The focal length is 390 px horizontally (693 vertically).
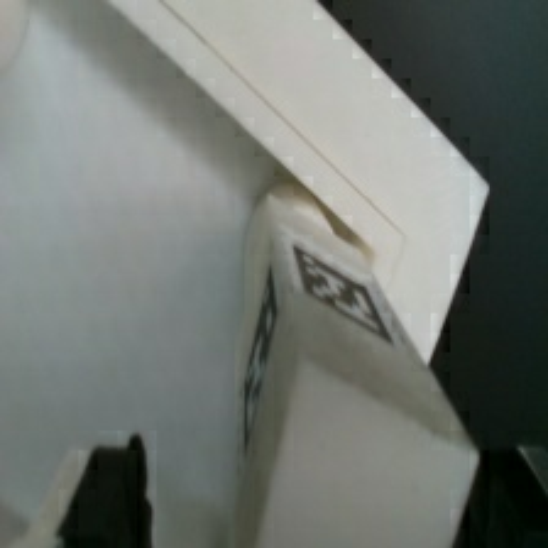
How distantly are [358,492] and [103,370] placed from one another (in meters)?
0.120

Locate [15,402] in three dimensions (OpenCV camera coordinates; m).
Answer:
(-0.101, 0.029, 0.149)

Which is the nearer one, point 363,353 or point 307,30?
point 363,353

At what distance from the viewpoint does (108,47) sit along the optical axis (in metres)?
0.132

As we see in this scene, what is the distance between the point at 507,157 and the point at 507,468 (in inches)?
4.01

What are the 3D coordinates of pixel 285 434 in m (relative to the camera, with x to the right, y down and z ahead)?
(0.001, 0.014, 0.058)

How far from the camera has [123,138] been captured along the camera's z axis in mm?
137

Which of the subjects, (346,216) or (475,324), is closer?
(346,216)

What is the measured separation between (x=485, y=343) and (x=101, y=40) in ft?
0.536

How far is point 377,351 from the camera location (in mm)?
73

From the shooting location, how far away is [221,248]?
0.480 feet

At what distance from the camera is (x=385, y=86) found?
11.7cm

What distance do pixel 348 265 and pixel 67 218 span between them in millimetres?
102

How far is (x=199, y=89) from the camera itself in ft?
0.449

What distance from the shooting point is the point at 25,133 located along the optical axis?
0.135 m

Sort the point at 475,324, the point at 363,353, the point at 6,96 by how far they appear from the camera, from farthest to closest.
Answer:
the point at 475,324 → the point at 6,96 → the point at 363,353

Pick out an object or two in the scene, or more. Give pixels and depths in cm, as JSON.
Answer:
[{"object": "leg", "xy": [331, 368], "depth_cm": 5.9}]

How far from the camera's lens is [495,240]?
0.157 metres
